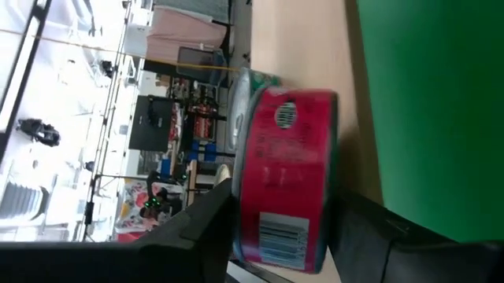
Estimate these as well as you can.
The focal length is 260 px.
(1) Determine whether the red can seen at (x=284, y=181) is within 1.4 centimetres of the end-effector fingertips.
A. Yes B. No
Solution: B. No
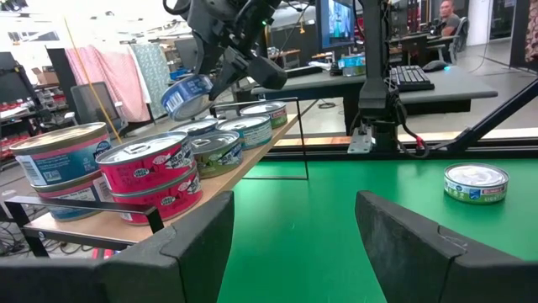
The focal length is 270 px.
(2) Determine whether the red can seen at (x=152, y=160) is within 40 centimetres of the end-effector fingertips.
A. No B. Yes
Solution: B. Yes
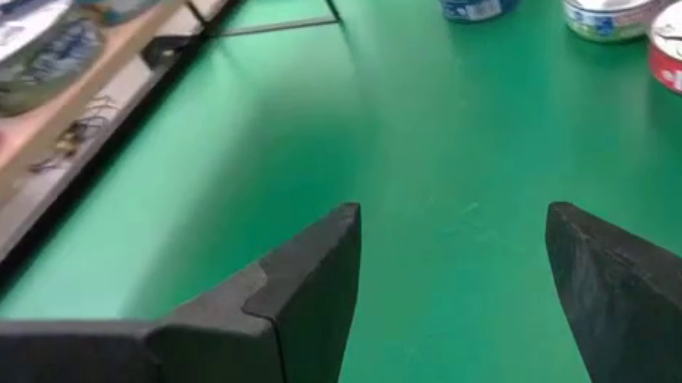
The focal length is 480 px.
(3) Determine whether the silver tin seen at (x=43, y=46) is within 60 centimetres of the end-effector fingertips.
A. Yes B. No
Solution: A. Yes
